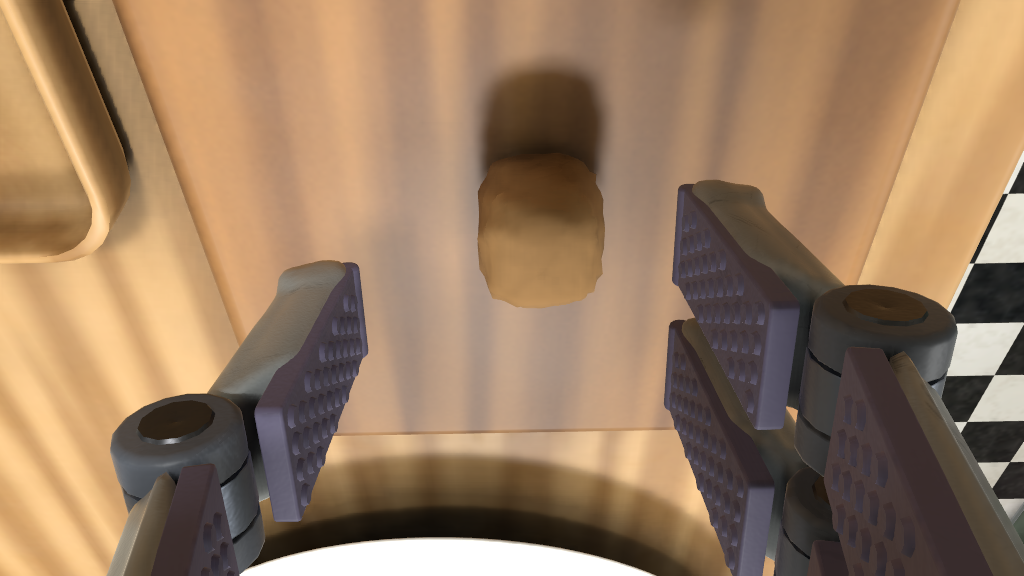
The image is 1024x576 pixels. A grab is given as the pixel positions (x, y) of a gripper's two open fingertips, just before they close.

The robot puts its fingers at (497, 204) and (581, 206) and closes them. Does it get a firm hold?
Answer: No

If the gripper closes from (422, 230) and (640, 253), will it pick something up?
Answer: Yes

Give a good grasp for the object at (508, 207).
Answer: [[431, 206], [647, 204]]

